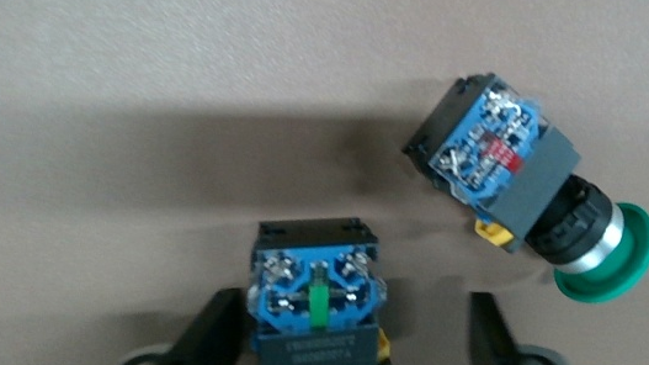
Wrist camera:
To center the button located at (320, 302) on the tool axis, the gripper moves 0.01 m to the left and 0.02 m up.
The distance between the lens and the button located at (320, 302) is 0.12 m.
